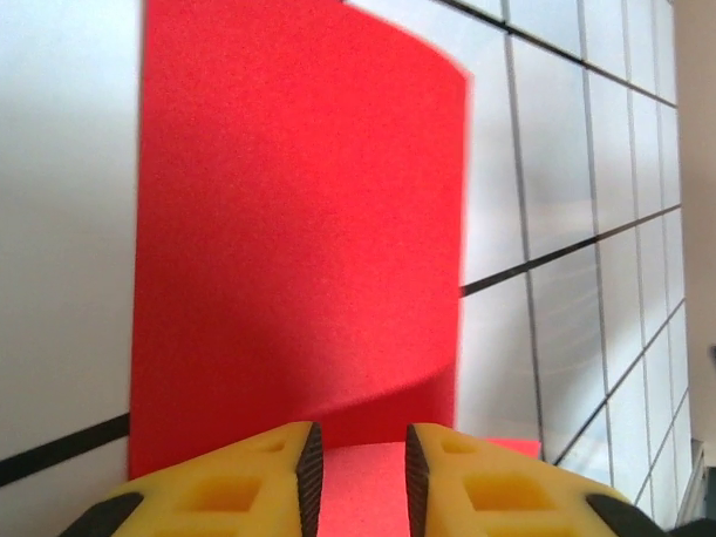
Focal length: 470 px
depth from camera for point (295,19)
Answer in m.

About 0.11 m

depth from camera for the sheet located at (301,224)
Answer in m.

About 0.11 m

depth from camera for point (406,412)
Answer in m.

About 0.14 m

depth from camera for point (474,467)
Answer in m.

About 0.07 m

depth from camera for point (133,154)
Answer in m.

About 0.08 m

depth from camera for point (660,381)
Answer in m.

About 0.40 m

